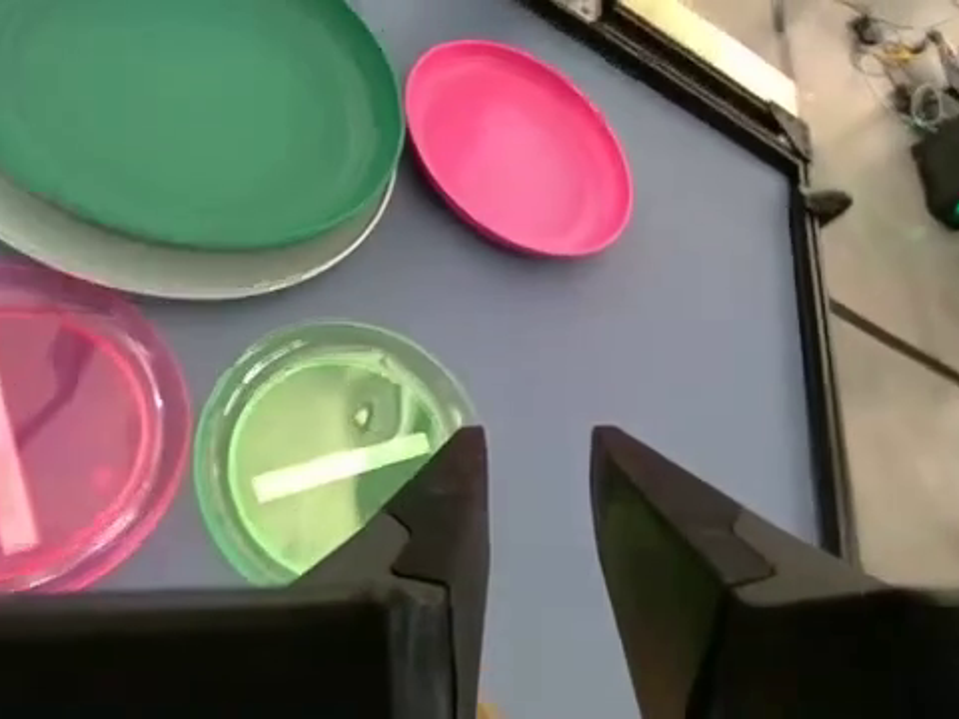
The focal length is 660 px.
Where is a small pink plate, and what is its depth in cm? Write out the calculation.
Location: (520, 150)
Opposite edges: (423, 56), (609, 242)
Apparent span = √((609 - 423)² + (242 - 56)²) = 263 px
Actual span ≈ 19.7 cm
Depth = focal length × actual span / apparent span = 660 × 19.7 / 263 = 49.4 cm
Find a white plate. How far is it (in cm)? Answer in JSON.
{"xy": [80, 248], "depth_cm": 31.8}
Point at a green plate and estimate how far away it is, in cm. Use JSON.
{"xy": [190, 116], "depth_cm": 38.1}
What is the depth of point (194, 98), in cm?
38.7
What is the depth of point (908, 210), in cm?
304.0
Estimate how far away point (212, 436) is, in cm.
32.0
